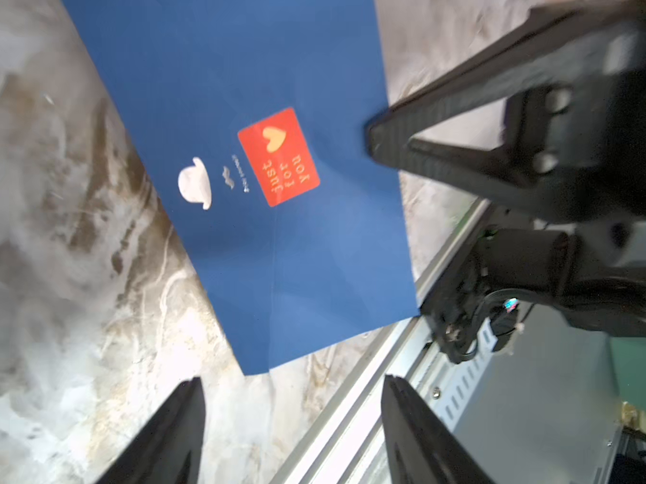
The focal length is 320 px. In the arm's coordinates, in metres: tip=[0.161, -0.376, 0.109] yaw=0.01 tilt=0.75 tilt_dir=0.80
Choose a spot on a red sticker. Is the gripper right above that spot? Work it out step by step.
Red sticker: at (272, 140)
Spot straight below the gripper: (198, 318)
Error right in the image ≈ 0.012 m
Error up in the image ≈ 0.081 m
Image right, in the arm's axes = (cos(yaw), sin(yaw)) = (cos(0.01), sin(0.01)) = (1.000, 0.010)
Image up, in the arm's axes = (-sin(yaw), cos(yaw)) = (-0.010, 1.000)
Move = error right · image right + error up · image up = 0.012 · (1.000, 0.010) + 0.081 · (-0.010, 1.000) = (0.011, 0.081) m
Goal = tip + move = (0.161, -0.376) + (0.011, 0.081) = (0.172, -0.295) m
Length of the move = √(0.011² + 0.081²) = 0.082 m
Lined up (within 0.02 m)? 0.082 ≥ 0.02, so no
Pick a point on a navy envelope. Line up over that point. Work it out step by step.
Navy envelope: at (221, 11)
Spot straight below the gripper: (198, 318)
Error right in the image ≈ -0.014 m, after correcting for the viewing angle (in raw pixels, the point is right of the landing spot)
Error up in the image ≈ 0.119 m
Image right, in the arm's axes = (cos(yaw), sin(yaw)) = (cos(0.01), sin(0.01)) = (1.000, 0.010)
Image up, in the arm's axes = (-sin(yaw), cos(yaw)) = (-0.010, 1.000)
Move = error right · image right + error up · image up = -0.014 · (1.000, 0.010) + 0.119 · (-0.010, 1.000) = (-0.015, 0.119) m
Goal = tip + move = (0.161, -0.376) + (-0.015, 0.119) = (0.146, -0.257) m
Length of the move = √((-0.015)² + 0.119²) = 0.120 m
Lined up before moving (within 0.02 m)? 0.120 ≥ 0.02, so no
